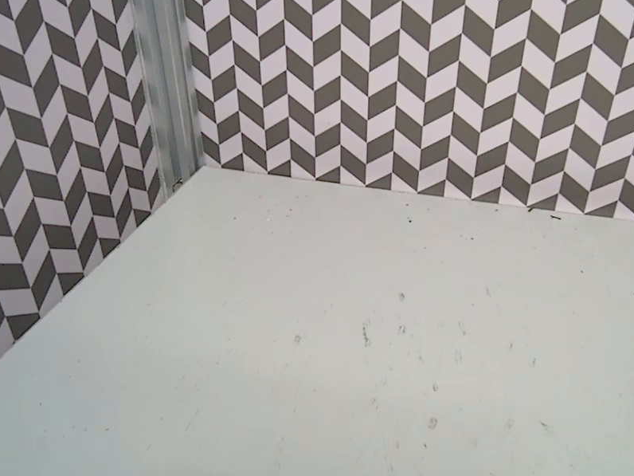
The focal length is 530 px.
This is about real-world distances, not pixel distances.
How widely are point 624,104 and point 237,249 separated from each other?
1.071 feet

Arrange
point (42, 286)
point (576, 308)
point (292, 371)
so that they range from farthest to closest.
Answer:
point (42, 286) → point (576, 308) → point (292, 371)

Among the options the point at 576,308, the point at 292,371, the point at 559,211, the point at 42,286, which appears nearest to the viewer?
the point at 292,371

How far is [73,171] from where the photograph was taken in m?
0.42

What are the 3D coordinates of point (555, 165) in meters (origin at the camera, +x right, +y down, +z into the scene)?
(0.210, -0.060, 0.459)

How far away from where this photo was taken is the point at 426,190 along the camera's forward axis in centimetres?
49.3

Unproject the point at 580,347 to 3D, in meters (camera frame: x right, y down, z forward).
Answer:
(0.161, 0.062, 0.322)

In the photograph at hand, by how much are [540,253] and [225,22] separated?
320 mm

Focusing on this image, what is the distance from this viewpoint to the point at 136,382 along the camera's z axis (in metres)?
0.31

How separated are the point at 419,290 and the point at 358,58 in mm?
201

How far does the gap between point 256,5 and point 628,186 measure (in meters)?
0.35

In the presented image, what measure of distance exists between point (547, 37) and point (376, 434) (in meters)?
0.32

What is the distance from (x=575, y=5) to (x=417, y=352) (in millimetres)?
278

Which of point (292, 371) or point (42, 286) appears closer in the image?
point (292, 371)

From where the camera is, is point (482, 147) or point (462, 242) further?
point (482, 147)

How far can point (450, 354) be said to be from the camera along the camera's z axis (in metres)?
0.32

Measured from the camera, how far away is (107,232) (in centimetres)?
46.6

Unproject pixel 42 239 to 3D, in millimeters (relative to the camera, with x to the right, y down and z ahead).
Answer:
(-197, 1, 394)

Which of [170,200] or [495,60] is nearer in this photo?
[495,60]

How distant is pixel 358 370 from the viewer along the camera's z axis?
1.021ft

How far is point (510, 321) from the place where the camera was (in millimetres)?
342

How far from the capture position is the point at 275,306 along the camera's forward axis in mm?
359

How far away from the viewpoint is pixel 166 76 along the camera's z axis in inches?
18.87
